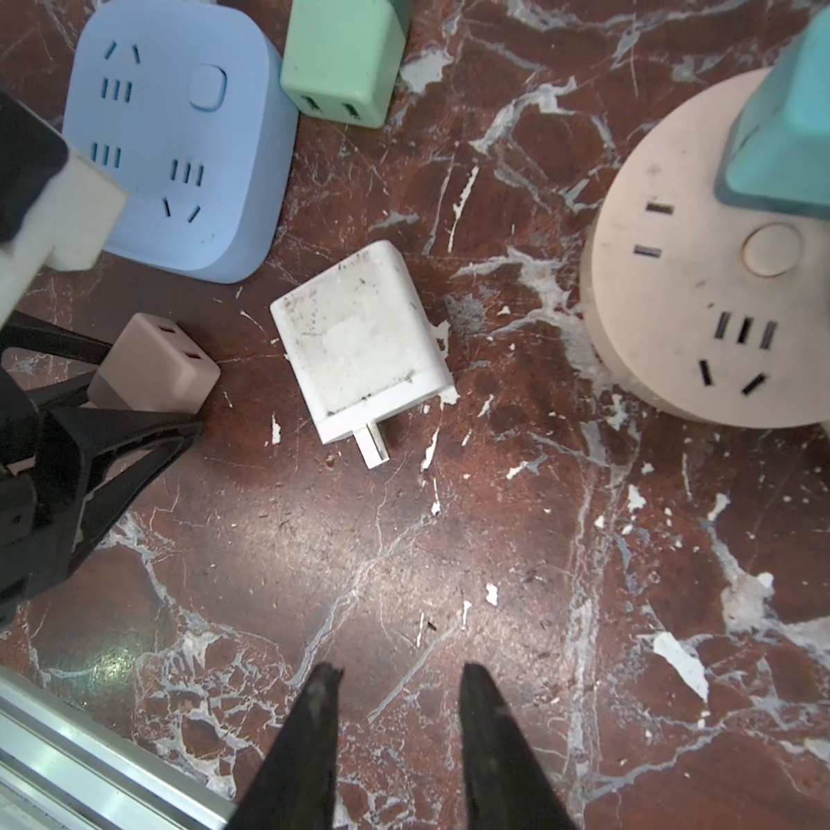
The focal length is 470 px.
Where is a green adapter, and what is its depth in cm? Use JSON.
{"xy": [343, 36], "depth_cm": 17.5}
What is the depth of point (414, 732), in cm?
21.1
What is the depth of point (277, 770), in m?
0.066
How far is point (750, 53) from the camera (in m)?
0.164
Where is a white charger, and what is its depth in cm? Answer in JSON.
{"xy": [352, 324], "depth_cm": 17.4}
